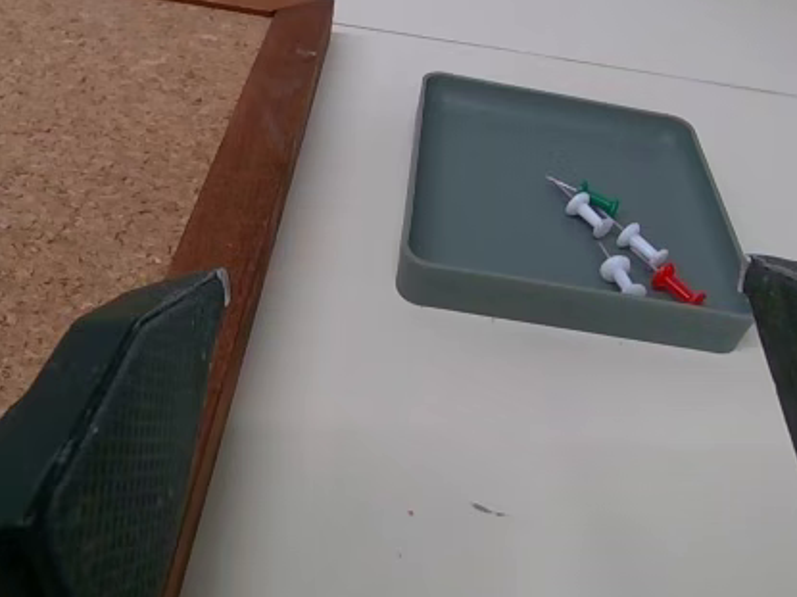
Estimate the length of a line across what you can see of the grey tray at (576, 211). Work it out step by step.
True size ≈ 9.7 cm
Edge pixels: (409, 185), (737, 238)
Size in the image = √((737 - 409)² + (238 - 185)²) = 332 px
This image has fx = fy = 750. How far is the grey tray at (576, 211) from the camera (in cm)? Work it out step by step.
Depth = focal length · true size / size in the image = 750 · 9.7 / 332 = 21.9 cm
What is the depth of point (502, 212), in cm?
21.2
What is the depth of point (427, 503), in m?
0.141
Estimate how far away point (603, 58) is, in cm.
31.8
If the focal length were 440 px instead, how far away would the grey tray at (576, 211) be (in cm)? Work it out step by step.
Depth = focal length · true size / size in the image = 440 · 9.7 / 332 = 12.9 cm
